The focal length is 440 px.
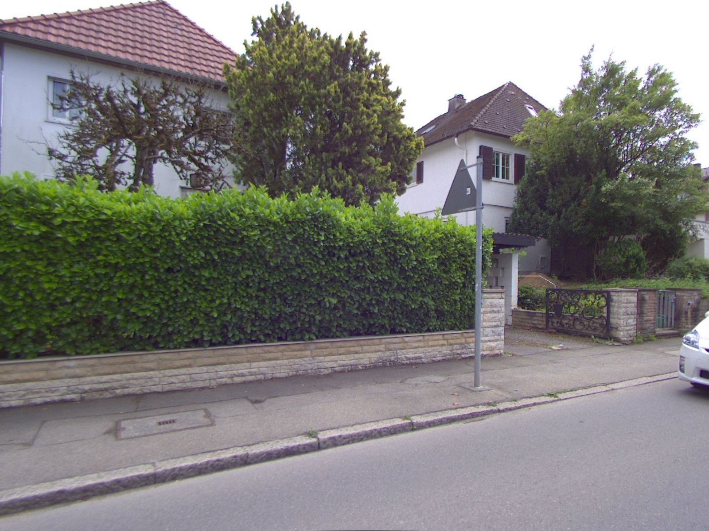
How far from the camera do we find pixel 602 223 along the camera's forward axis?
14.4 meters

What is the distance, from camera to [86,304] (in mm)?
4722

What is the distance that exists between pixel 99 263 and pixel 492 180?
16.8 metres

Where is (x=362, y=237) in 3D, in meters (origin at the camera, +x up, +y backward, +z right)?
(0.36, -6.00, 0.12)

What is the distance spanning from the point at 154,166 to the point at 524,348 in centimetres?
1067

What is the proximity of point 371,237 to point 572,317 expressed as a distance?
6.77 meters

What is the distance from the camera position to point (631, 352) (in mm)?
8211

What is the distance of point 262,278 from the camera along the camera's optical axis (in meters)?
5.60

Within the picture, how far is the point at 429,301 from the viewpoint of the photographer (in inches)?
273

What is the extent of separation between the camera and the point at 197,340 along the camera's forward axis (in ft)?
17.7

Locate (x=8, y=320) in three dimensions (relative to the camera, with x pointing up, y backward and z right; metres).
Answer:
(-0.53, -4.49, -3.45)

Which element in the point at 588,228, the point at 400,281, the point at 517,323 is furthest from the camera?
the point at 588,228

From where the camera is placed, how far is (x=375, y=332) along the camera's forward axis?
6.61 meters

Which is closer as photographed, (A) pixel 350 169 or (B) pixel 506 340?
(B) pixel 506 340

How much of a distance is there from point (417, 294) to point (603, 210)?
1046cm

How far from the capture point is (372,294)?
6426 mm

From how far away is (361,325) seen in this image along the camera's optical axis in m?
6.60

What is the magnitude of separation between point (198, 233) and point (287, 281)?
1.28 m

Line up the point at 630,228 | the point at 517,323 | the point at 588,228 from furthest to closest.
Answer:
the point at 630,228
the point at 588,228
the point at 517,323

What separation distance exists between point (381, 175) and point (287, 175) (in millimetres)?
2261

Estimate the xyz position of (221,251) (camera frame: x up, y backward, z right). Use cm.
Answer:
(16, -524, -158)

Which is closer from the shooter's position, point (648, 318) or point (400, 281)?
point (400, 281)

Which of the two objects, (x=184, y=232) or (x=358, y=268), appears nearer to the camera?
(x=184, y=232)
